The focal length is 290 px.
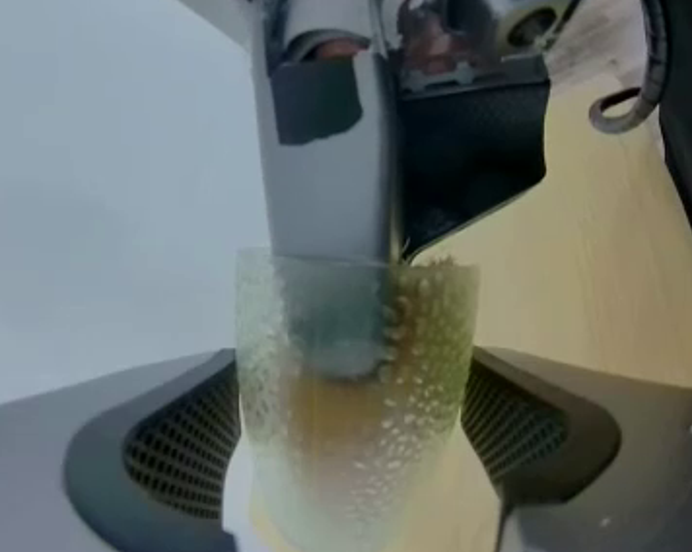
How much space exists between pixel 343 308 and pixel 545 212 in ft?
0.968

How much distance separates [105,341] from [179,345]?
0.121 m

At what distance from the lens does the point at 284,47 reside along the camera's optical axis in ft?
0.246

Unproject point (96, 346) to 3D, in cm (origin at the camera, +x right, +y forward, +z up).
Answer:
(-38.3, 38.5, -12.9)

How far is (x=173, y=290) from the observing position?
480mm

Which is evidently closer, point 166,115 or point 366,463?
point 366,463

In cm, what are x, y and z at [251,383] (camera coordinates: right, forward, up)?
(-2.5, 7.8, -3.0)

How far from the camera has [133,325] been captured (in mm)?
428

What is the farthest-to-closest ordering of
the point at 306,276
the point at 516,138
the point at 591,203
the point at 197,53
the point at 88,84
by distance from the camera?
the point at 197,53 > the point at 88,84 > the point at 591,203 > the point at 516,138 > the point at 306,276

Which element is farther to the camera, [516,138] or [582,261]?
[582,261]

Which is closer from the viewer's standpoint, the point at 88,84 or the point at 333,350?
the point at 333,350

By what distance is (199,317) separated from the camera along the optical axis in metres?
0.506

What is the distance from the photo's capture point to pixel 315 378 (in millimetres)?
70

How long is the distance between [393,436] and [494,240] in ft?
0.894

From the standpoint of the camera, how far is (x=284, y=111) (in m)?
0.078

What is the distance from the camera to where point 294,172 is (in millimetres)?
82

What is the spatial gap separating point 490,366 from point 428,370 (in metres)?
0.021

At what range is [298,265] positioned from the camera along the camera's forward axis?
0.065m

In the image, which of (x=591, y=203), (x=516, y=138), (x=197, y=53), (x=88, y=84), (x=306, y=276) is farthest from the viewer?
(x=197, y=53)

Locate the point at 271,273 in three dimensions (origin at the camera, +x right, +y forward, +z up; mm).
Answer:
(-17, 65, 0)

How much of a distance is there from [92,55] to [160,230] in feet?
1.280

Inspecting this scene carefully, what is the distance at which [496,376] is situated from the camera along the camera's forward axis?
7.5 cm
